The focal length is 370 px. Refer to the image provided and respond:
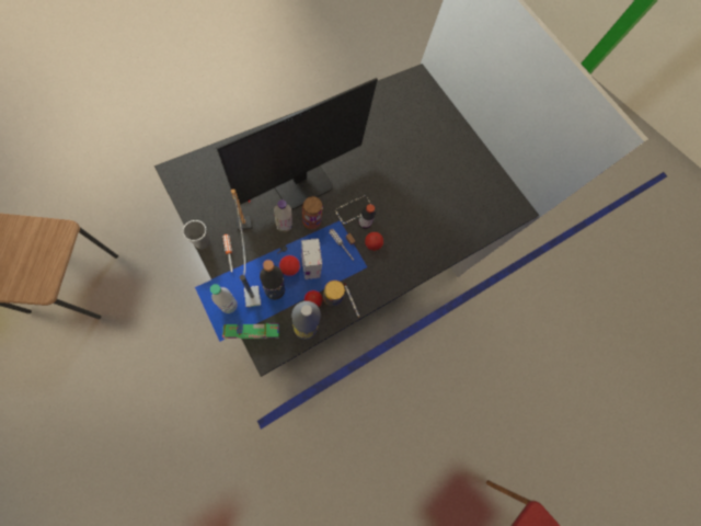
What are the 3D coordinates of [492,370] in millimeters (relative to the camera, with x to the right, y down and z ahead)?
(904, 687, 2360)

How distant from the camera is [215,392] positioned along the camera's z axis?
2.12 m

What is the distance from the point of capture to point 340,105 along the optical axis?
1.23 m

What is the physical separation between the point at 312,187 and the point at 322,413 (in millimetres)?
1336

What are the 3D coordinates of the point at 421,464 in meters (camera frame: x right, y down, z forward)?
(0.407, 1.157, 2.133)

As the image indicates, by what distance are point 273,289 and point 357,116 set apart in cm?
69.4

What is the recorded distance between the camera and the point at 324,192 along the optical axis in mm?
1548

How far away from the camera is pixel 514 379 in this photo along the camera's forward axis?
236.0 centimetres

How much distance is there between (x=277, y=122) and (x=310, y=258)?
1.468 ft

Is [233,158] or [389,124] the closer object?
[233,158]

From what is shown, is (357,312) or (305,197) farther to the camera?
(305,197)

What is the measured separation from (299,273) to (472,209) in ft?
2.64

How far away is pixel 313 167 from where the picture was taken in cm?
148.1

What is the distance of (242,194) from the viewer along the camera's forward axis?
1350 mm

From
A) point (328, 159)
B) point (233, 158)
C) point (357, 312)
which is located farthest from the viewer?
point (328, 159)

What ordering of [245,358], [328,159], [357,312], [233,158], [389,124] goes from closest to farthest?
[233,158] < [357,312] < [328,159] < [389,124] < [245,358]

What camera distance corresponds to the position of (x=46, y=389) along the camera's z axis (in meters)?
2.02

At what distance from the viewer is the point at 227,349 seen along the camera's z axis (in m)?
2.21

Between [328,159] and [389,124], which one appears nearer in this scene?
[328,159]

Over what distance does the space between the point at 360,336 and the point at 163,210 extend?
152.8 cm

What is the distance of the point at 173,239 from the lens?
2.38 metres

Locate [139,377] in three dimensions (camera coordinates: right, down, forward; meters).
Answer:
(-1.194, 0.648, 2.098)

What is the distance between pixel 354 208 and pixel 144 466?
5.781ft
